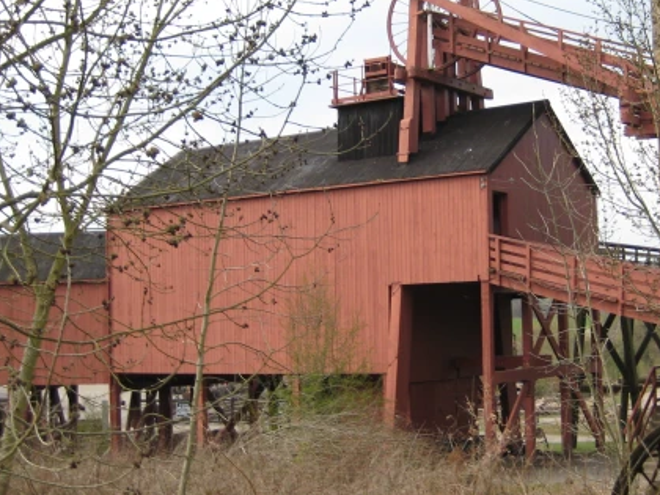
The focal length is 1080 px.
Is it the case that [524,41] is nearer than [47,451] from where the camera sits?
No

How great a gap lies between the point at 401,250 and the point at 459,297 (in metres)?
3.49

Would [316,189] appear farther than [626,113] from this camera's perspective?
Yes

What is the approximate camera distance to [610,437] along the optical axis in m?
12.4

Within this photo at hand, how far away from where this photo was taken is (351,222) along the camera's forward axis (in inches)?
913

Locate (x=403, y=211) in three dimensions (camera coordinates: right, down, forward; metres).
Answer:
(1.53, -0.76, 22.46)

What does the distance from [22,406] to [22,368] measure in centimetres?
98

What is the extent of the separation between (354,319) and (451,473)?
492 inches

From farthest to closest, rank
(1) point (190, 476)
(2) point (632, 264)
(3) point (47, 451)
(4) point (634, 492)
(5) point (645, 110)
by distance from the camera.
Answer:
(2) point (632, 264) → (5) point (645, 110) → (1) point (190, 476) → (4) point (634, 492) → (3) point (47, 451)

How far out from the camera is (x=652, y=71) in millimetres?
12389

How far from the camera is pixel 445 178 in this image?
22.0m

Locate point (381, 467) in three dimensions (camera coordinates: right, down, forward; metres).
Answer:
(0.62, 2.64, 12.96)

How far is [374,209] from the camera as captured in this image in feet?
75.3

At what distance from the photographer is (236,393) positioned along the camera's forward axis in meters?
8.32

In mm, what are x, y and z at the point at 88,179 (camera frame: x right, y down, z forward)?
(-1234, -348, 5626)

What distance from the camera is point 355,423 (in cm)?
1880

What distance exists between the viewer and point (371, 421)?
20141mm

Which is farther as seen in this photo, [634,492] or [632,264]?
[632,264]

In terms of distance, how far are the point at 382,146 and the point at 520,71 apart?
3567mm

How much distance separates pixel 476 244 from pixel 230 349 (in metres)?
6.14

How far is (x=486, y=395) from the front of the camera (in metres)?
19.6

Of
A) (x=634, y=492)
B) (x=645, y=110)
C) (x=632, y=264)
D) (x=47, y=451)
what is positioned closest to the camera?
(x=47, y=451)

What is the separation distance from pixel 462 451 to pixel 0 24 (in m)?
11.3
